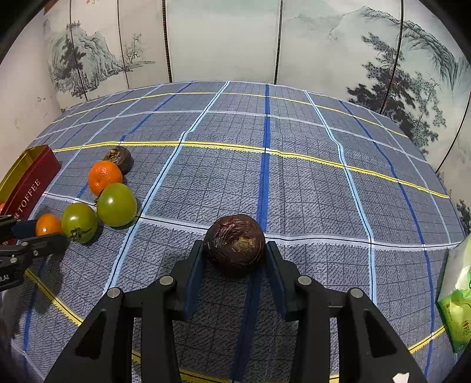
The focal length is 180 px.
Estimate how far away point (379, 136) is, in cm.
26.5
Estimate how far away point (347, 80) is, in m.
0.51
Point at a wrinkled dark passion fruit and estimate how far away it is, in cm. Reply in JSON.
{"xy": [234, 241], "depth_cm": 10.2}
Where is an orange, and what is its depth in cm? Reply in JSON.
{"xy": [105, 173], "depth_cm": 13.8}
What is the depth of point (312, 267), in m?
0.11
